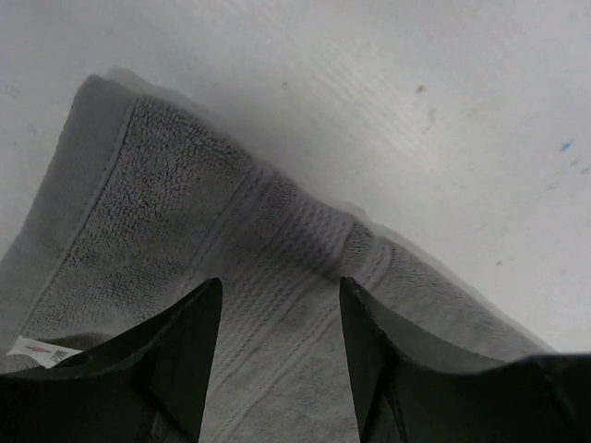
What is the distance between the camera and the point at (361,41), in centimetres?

13.7 cm.

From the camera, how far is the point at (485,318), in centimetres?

20.0 cm.

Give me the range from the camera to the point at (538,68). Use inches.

5.8 in.

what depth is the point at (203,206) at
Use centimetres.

15.7 cm.

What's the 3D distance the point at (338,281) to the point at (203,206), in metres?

0.074 m.

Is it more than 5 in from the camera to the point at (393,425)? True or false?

False.

